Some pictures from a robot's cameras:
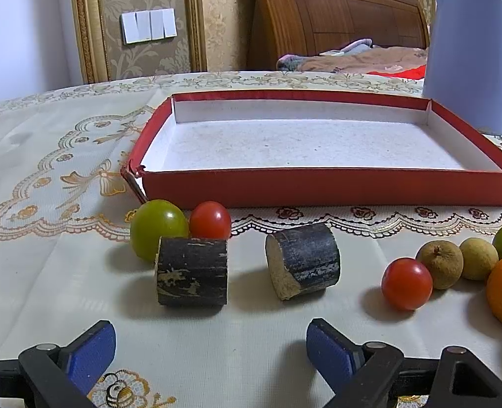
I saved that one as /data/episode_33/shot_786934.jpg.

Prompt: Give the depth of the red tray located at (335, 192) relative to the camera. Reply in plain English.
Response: Looks like 25.4 centimeters.

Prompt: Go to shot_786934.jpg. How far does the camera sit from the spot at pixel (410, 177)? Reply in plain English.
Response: 24.8 centimeters from the camera.

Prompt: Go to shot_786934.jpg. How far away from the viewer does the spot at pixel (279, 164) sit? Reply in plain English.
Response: 32.1 centimeters or so.

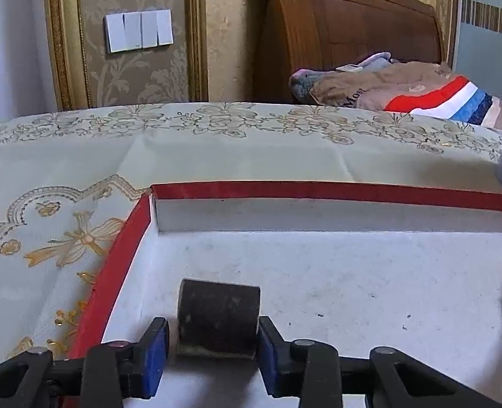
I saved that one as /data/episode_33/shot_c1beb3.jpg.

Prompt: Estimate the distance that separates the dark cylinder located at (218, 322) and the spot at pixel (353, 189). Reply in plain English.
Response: Roughly 14.2 centimeters in a straight line.

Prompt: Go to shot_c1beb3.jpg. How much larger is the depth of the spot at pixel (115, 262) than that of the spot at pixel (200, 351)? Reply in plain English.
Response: 3.1 centimeters behind.

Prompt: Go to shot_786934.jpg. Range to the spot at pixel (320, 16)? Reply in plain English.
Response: The spot at pixel (320, 16) sits about 141.0 centimeters away.

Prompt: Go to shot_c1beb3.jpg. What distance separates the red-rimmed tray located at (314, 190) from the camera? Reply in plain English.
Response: Close to 23.8 centimeters.

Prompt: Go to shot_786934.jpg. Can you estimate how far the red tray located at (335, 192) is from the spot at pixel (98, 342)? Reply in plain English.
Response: About 18.8 centimeters, straight-line.

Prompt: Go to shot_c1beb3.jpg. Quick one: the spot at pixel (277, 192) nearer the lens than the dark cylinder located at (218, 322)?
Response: No

